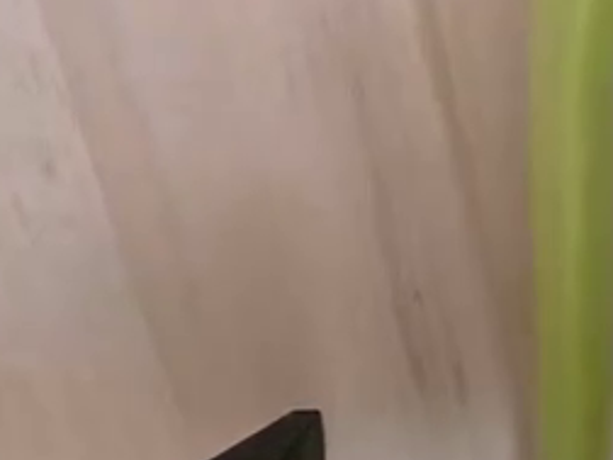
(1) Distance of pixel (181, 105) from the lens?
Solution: about 112 mm
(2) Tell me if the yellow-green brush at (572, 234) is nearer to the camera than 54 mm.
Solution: no
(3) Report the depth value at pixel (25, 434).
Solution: about 123 mm
